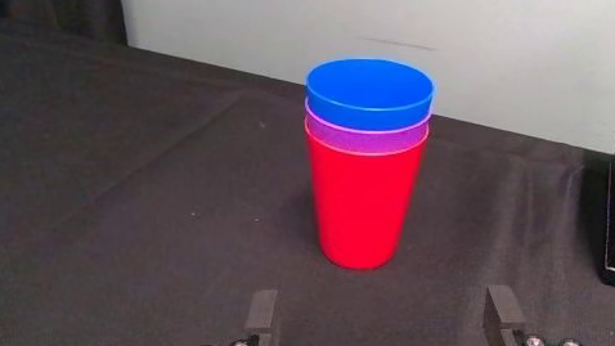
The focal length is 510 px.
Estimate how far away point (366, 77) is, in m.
0.279
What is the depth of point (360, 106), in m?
0.286
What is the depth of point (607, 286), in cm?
28.2
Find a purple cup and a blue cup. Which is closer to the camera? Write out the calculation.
Purple cup: pixel (366, 142), depth ≈ 23.3 cm
Blue cup: pixel (354, 93), depth ≈ 28.2 cm
Depths: 23.3 < 28.2
Answer: purple cup
